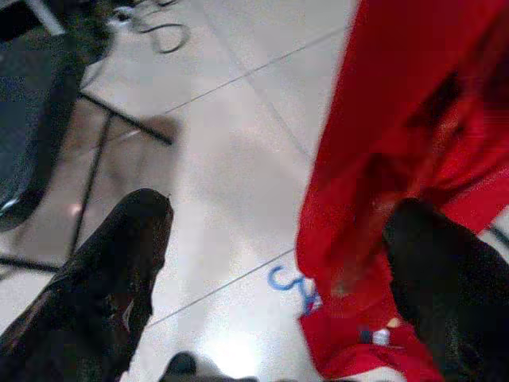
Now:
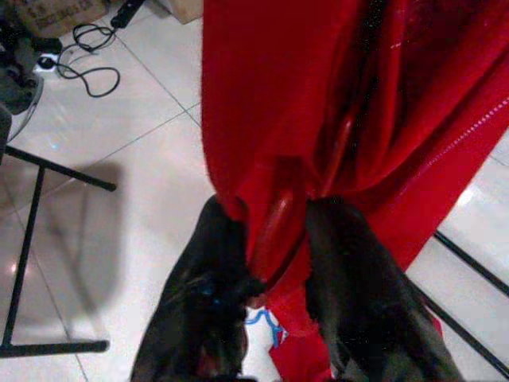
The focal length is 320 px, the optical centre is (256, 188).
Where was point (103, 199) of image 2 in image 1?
[161, 152]
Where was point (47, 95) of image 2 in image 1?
[119, 48]
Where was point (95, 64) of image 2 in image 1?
[166, 19]
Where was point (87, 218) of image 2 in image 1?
[144, 168]
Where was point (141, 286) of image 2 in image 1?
[186, 239]
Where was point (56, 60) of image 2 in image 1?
[131, 13]
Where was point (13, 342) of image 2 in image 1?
hidden
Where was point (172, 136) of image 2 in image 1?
[231, 98]
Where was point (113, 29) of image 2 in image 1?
out of view
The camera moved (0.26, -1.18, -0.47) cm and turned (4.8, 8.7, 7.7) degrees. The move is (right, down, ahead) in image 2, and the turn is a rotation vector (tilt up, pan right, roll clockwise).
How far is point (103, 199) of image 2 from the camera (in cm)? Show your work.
Match in image 1: (161, 152)
Lens distortion: small
With the camera's turn undone = (161, 152) rotated by (-4.8, -8.7, -7.7) degrees = (103, 195)
Shift in y = 195 - 199 = -4 px, too small to triangulate
Estimated depth ≈ 86.3 cm
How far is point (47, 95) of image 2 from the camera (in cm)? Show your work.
Match in image 1: (119, 48)
Lens distortion: small
With the camera's turn undone = (119, 48) rotated by (-4.8, -8.7, -7.7) degrees = (45, 92)
Shift in y = 92 - 95 = -3 px, too small to triangulate
Estimated depth ≈ 104.7 cm
